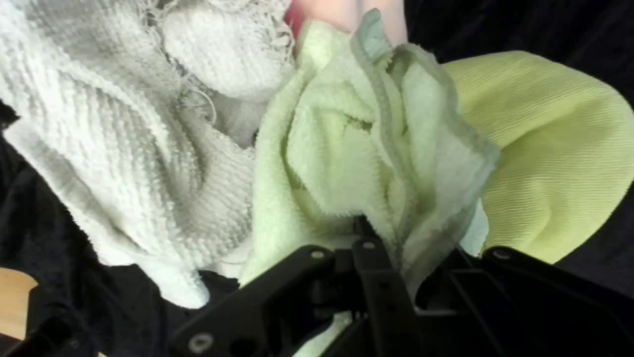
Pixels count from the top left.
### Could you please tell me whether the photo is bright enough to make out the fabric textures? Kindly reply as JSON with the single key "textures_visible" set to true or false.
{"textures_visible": true}

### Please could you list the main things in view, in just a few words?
White, pale green and yellow-green cloths, black gripper, dark fabric

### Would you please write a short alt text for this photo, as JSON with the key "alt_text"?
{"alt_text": "A black gripper over a crumpled pale green cloth, with a white cloth and a yellow-green cloth on either side, on dark fabric."}

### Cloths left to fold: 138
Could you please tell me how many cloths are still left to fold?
There are 138 cloths left to fold.

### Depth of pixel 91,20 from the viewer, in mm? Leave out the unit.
172

